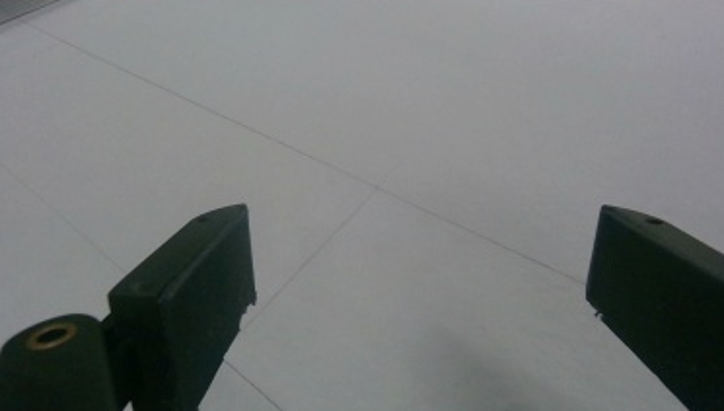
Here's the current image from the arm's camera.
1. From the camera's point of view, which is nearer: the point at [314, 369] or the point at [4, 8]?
The point at [314, 369].
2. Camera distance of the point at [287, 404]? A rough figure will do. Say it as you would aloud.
Thirteen centimetres.
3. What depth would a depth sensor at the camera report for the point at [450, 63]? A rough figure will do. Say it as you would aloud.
Twenty-five centimetres.
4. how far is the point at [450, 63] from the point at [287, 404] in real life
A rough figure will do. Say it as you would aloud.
Twenty centimetres.
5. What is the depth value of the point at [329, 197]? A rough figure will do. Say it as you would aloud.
Nineteen centimetres.
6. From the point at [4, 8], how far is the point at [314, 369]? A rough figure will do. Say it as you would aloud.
Forty-five centimetres.
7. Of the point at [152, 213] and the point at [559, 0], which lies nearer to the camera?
The point at [152, 213].
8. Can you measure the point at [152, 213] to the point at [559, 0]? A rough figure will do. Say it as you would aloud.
Twenty-nine centimetres.
